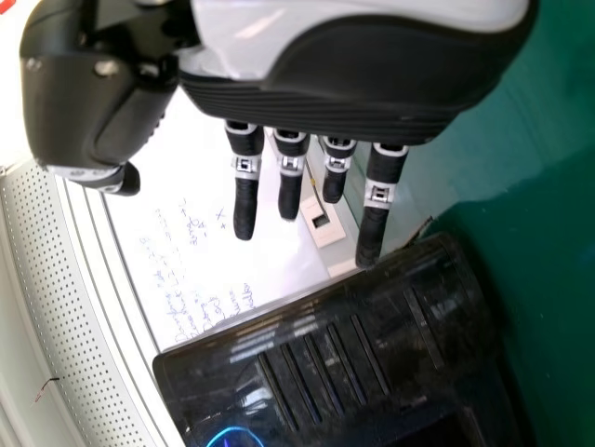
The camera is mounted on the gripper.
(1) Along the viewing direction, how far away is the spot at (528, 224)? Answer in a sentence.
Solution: As far as I can tell, the spot at (528, 224) is 7.0 inches from the camera.
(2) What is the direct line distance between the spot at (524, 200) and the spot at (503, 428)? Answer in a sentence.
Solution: Measured in 3D, the distance from the spot at (524, 200) to the spot at (503, 428) is 7.9 inches.
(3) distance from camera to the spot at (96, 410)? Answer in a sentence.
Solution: Looking through the camera, the spot at (96, 410) is about 23.5 inches away.
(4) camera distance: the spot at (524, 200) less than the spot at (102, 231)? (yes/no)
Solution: yes
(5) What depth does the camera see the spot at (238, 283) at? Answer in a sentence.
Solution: The z-distance from the camera to the spot at (238, 283) is 27.5 inches.
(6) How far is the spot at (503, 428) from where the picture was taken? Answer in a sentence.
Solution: The range from the camera to the spot at (503, 428) is 9.4 inches.
